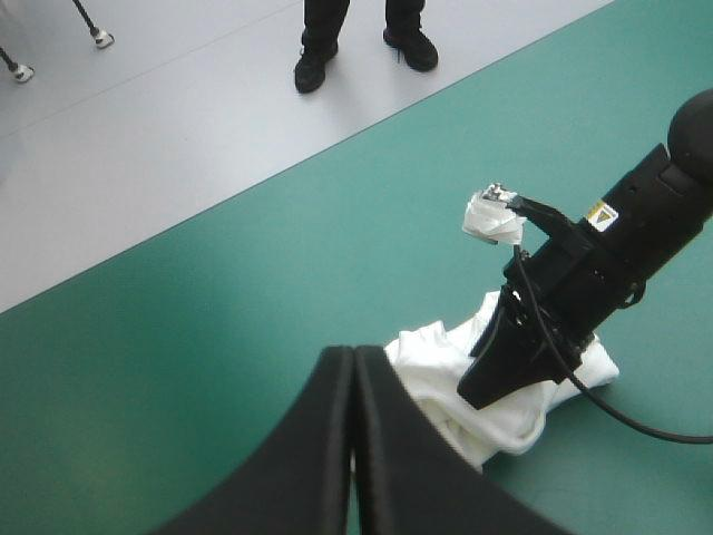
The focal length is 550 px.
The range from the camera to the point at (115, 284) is 65.8 cm.
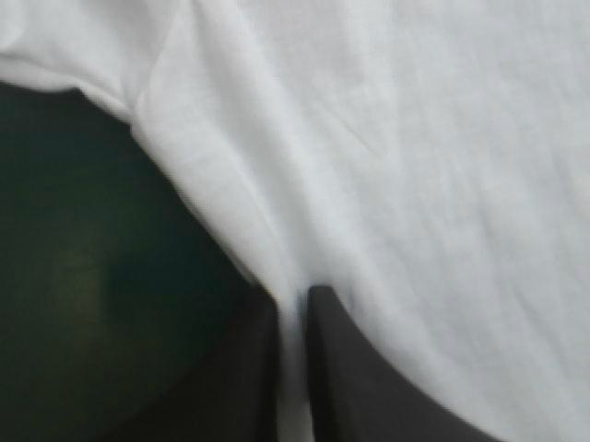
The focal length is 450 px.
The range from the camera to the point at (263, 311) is 9.9 cm.
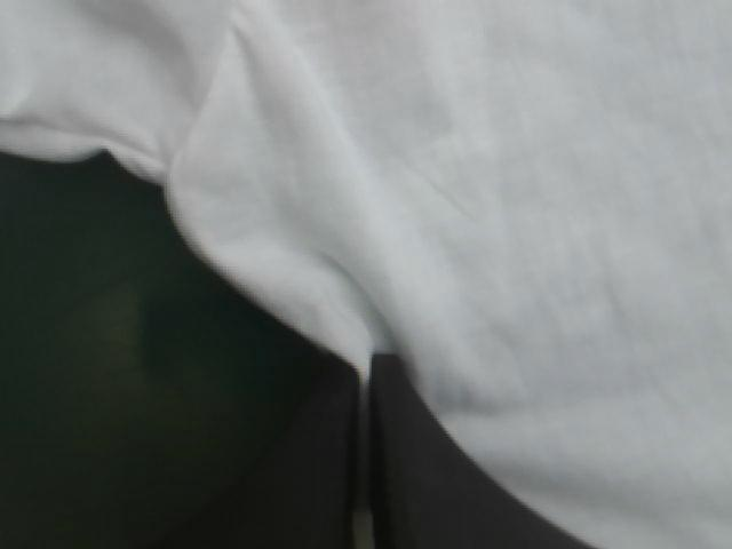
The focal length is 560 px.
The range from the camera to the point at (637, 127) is 11.9 cm.
